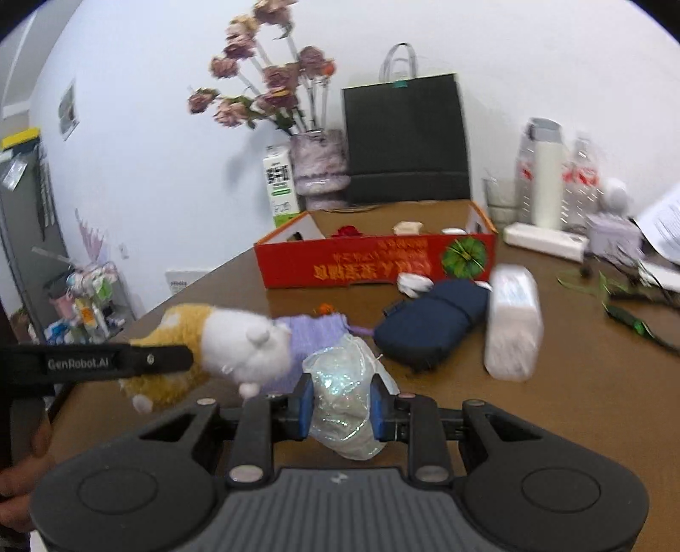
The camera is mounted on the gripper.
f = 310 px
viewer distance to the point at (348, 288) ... 42.8 cm.
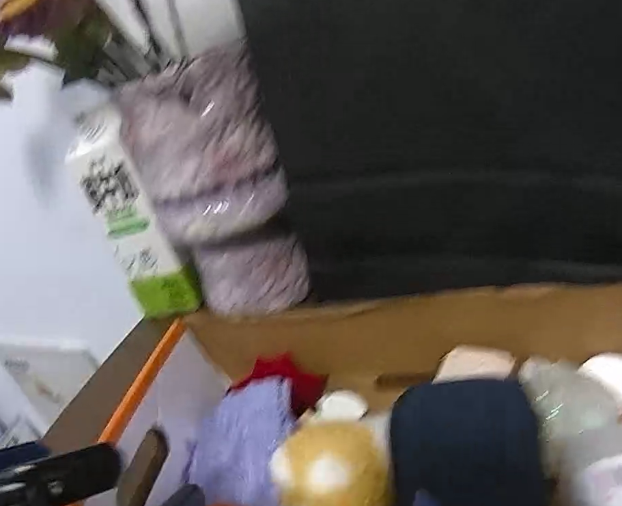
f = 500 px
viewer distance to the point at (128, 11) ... 33.2 cm.
